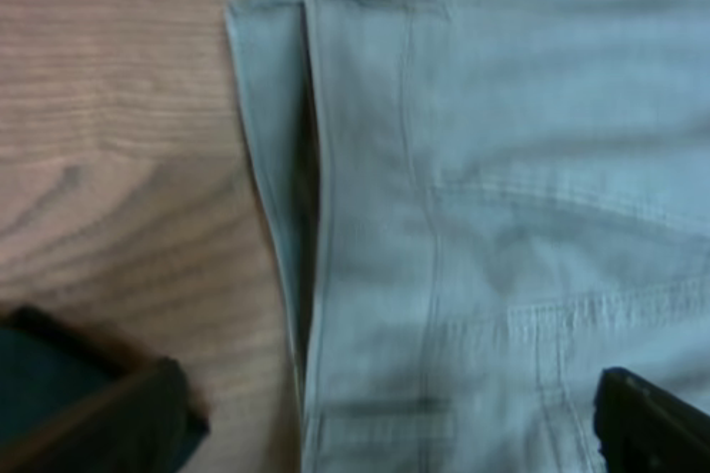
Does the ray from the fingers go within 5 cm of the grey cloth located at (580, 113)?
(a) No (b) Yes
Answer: a
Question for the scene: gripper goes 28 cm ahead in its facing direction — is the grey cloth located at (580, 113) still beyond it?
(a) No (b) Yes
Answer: a
